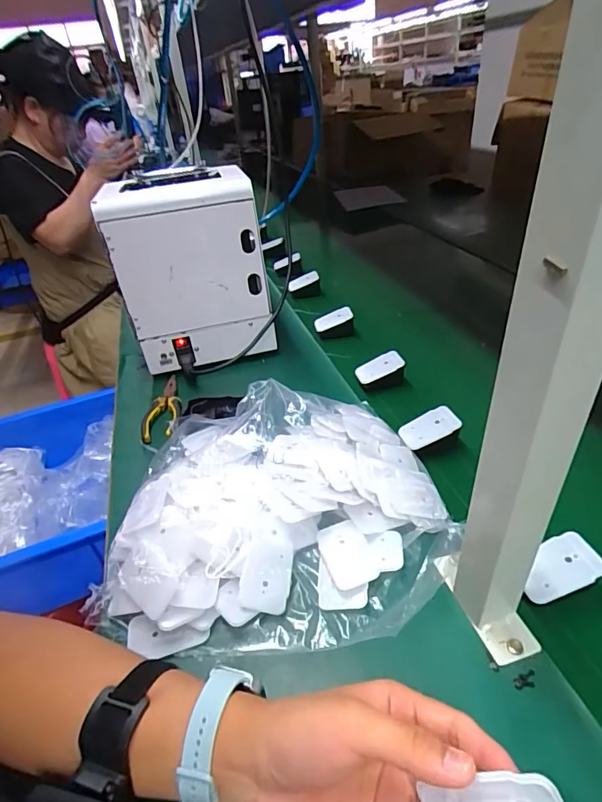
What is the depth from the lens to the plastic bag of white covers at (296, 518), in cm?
46.6
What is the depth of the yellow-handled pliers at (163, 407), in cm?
65.7
